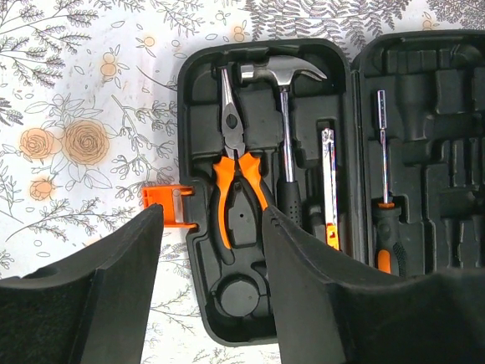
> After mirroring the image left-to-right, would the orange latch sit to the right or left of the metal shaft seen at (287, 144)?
right
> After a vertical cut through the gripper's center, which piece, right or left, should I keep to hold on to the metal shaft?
right
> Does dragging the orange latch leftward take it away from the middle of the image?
yes
